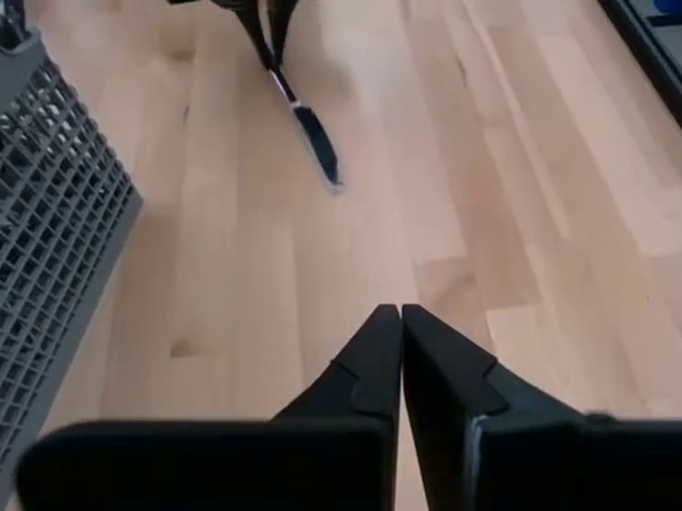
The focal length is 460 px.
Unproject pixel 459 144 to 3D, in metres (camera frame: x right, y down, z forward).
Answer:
(0.113, -0.106, 0.433)

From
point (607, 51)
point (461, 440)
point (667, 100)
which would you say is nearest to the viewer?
point (461, 440)

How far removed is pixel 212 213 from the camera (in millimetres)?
402

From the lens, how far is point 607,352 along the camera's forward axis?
1.071 feet

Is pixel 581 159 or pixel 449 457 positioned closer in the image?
pixel 449 457

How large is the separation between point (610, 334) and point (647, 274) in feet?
0.216

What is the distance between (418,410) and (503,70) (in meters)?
0.484

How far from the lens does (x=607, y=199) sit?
0.394m

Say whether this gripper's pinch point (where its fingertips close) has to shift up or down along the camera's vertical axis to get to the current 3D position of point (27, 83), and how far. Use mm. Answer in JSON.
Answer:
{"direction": "up", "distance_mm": 118}

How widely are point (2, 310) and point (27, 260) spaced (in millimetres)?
34

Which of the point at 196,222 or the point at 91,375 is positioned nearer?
the point at 91,375

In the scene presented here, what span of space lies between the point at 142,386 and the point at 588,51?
54.7cm

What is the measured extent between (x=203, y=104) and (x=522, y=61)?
342mm

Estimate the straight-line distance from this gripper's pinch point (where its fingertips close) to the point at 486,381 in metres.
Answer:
0.042

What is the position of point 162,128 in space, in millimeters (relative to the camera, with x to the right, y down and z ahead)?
(-175, -125, 457)

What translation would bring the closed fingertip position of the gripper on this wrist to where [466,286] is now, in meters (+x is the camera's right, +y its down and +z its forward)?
(0.085, 0.006, 0.249)

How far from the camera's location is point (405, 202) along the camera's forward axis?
15.76 inches

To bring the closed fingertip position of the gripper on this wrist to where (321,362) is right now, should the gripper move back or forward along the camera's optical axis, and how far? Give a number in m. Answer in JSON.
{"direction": "forward", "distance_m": 0.222}

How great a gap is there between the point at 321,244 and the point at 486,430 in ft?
1.077

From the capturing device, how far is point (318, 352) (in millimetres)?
336

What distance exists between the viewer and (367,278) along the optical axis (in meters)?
0.364

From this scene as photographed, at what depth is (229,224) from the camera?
1.297 ft

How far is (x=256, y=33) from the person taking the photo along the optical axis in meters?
0.443

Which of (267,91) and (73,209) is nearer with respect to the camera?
(73,209)

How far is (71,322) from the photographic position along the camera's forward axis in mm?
338

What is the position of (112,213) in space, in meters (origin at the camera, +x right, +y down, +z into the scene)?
(-0.181, -0.033, 0.369)

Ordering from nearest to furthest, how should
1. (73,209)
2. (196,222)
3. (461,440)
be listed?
(461,440) < (73,209) < (196,222)
